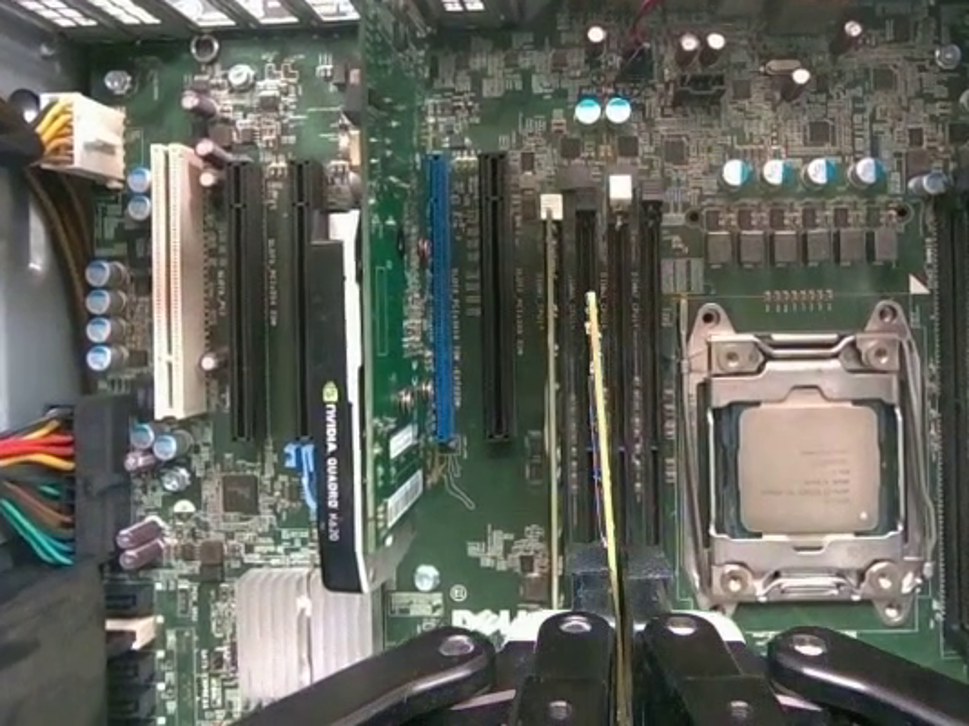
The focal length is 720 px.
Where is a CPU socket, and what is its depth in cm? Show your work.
Location: (808, 507)
Opposite edges: (804, 335), (807, 600)
Span in the image = sqrt((807 - 804)**2 + (600 - 335)**2) = 265 px
True span ~ 8.3 cm
Distance from the camera = focal length * true span / span in the image = 720 * 8.3 / 265 = 22.6 cm
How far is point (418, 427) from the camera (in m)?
0.201
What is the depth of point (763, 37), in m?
0.230
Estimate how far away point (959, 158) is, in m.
0.227
